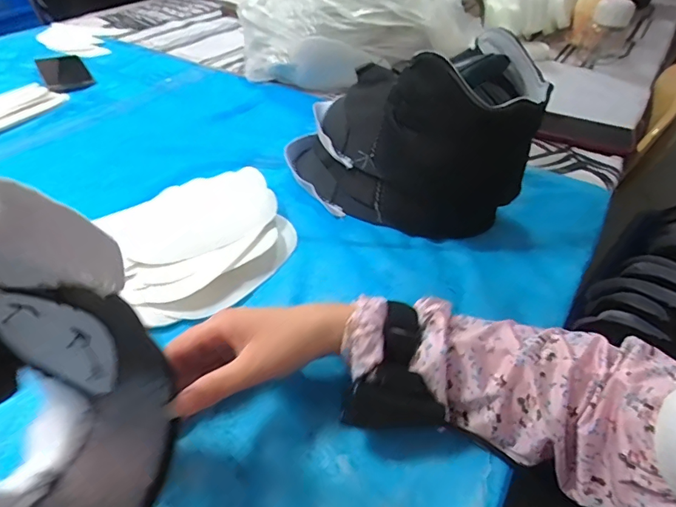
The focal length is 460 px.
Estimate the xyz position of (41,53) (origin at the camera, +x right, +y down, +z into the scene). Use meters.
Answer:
(-0.556, -0.376, 0.854)

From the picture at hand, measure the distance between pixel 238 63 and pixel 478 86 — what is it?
0.518 metres

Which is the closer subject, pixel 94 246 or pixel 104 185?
pixel 94 246

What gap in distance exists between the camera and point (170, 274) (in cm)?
43.4

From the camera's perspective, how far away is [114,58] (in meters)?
0.856

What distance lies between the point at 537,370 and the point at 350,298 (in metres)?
0.186

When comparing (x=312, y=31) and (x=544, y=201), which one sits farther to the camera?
(x=312, y=31)

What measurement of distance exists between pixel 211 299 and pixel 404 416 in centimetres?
20.8

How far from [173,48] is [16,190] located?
2.973 feet

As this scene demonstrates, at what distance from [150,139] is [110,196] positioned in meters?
0.140

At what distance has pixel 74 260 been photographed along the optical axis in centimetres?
17.5

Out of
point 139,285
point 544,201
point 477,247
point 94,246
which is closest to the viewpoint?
point 94,246

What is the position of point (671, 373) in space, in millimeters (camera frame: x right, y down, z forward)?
(209, 75, 285)

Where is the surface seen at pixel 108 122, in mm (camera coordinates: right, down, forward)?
(-343, -196, 681)

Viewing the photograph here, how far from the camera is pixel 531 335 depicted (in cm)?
33.6

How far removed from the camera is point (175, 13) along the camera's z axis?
1059 millimetres

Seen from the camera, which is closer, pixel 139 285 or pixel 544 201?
pixel 139 285

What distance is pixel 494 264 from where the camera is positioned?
18.83 inches

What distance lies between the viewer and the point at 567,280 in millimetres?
465

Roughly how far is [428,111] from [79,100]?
59.0cm

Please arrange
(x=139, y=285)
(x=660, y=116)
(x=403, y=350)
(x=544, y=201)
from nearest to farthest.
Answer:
(x=403, y=350) → (x=139, y=285) → (x=544, y=201) → (x=660, y=116)

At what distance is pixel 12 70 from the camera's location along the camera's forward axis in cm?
80.8

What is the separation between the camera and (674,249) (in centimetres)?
81.9
